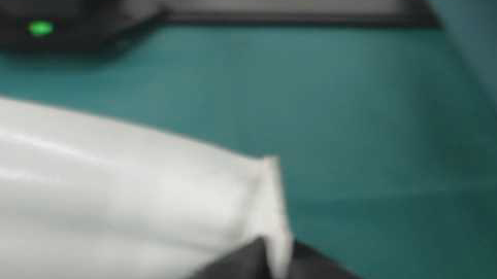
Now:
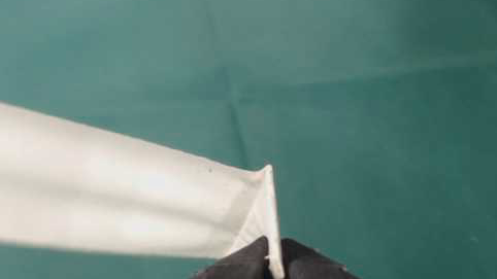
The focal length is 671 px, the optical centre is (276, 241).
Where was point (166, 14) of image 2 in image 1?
[194, 132]
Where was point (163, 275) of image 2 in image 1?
out of view
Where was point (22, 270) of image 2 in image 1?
out of view
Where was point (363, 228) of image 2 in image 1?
out of view
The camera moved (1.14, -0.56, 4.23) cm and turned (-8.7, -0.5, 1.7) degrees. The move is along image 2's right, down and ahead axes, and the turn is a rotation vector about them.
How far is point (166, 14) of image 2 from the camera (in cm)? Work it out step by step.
Same point in image 1: (194, 132)
Lens distortion: small
With the camera's turn undone = (194, 132) rotated by (8.7, 0.5, -1.7) degrees = (192, 27)
Parallax in x = 192 - 166 = 26 px
Pixels from centre = 192 - 276 = -84 px
Depth = (focal length × move right - pixels from centre × move ahead) / parallax = (671 × 1.14 - (-84) × 4.23) / 26 = (764.94 - (-355.32)) / 26 = 1120.26 / 26 = 43.1 cm
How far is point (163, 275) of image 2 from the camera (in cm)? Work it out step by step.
Same point in image 1: out of view, so can't triangulate
Estimated depth ≈ 30.9 cm
